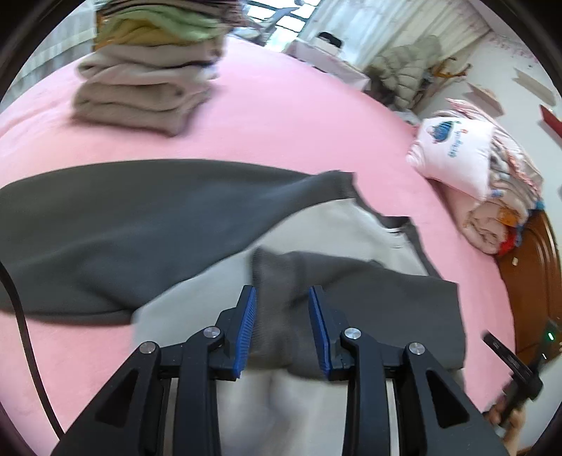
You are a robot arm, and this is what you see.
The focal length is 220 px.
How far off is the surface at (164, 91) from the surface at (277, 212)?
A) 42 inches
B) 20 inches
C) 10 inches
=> C
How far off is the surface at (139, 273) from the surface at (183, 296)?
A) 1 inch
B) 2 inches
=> B
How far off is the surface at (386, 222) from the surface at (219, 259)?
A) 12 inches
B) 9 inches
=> A
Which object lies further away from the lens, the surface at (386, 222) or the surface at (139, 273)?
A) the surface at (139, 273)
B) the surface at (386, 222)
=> B
